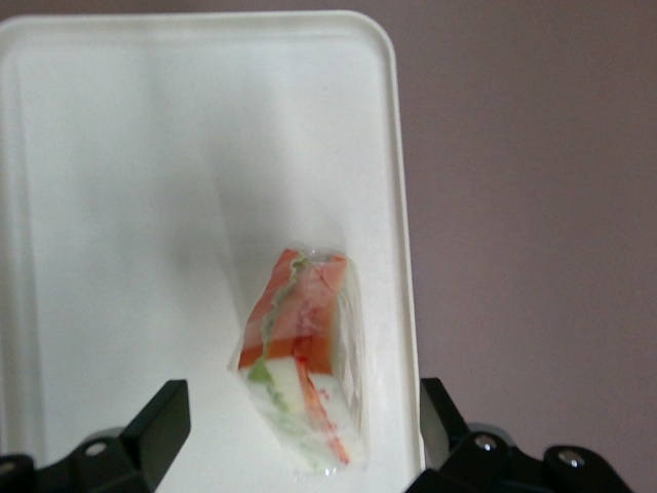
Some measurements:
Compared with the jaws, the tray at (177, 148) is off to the left.
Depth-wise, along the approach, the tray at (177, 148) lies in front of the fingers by 0.125 m.
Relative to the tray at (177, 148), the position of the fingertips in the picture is lower.
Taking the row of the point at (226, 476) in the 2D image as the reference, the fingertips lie above it.
